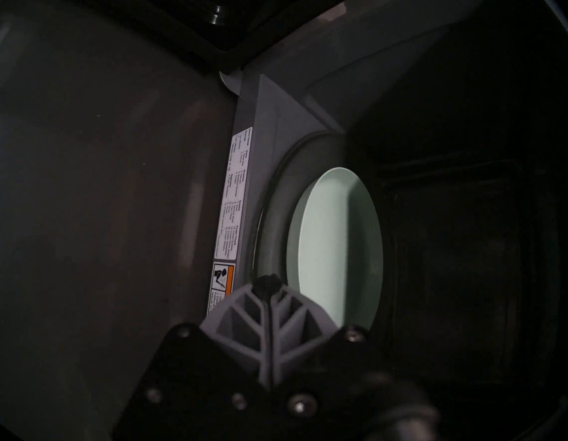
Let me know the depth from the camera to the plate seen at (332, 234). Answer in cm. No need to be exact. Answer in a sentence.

The photo places the plate seen at (332, 234) at a depth of 26 centimetres.

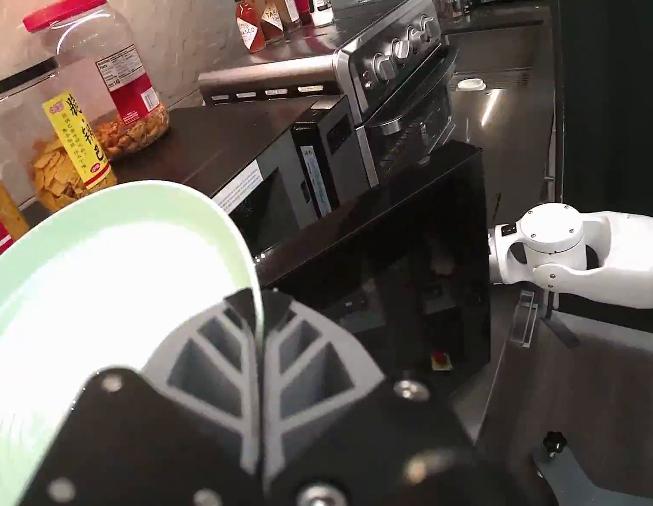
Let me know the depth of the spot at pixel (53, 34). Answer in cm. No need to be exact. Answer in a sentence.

The photo places the spot at pixel (53, 34) at a depth of 44 centimetres.

